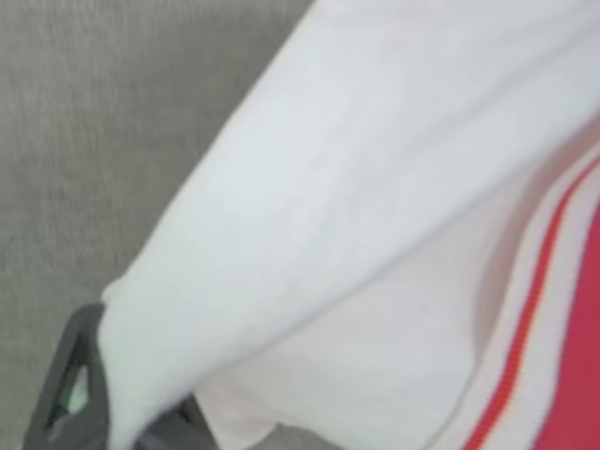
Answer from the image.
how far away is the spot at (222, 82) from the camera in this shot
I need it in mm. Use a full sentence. The distance from the camera to the spot at (222, 82) is 164 millimeters.
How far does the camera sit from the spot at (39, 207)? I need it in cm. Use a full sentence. From the viewpoint of this photo, the spot at (39, 207) is 14.7 centimeters away.
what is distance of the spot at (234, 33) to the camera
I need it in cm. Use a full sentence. In camera coordinates, the spot at (234, 33) has a depth of 16.8 centimeters.
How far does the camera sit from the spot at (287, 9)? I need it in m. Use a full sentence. The estimated depth of the spot at (287, 9) from the camera is 0.173 meters.
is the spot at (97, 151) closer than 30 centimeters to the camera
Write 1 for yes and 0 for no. 1
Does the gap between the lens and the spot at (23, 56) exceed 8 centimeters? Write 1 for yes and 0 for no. 1
